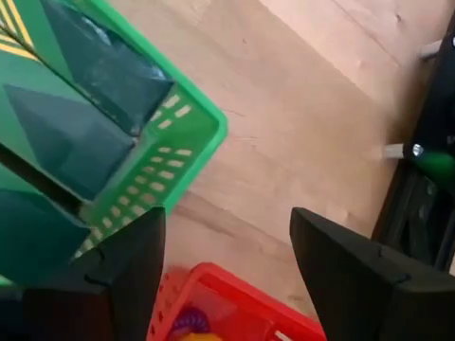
the red tray seen at column 224, row 303 separation from fingertips (mm): 114
